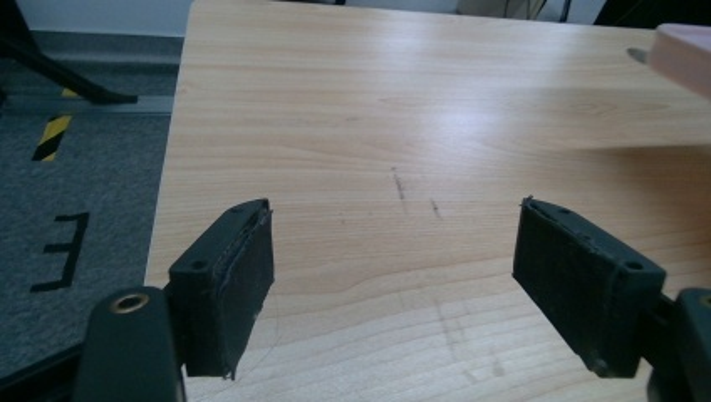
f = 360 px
How far does point column 354, row 22 lie from the point of view of this shot?
0.385 meters.

Which sits closer to the camera, point column 314, row 164 or point column 339, row 99, in this frame?
Point column 314, row 164.

From point column 61, row 159, how far is the pink lid at pixel column 683, row 54?
1.298 meters.

Point column 61, row 159 vs the pink lid at pixel column 683, row 54: is the first one farther from the camera?
Yes.

